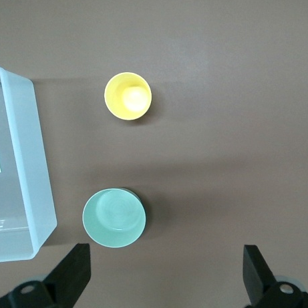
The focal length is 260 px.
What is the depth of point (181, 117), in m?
0.518
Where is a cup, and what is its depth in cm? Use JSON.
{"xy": [128, 97], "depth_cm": 48.9}
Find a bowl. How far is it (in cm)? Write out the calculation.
Pixel: (114, 218)
Opposite edges: (82, 217), (146, 217)
Apparent size = 146 - 82 = 64 px
True size ≈ 11.9 cm
Depth = focal length × true size / apparent size = 260 × 11.9 / 64 = 48.3 cm
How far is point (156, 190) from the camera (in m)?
0.540
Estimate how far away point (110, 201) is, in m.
0.523
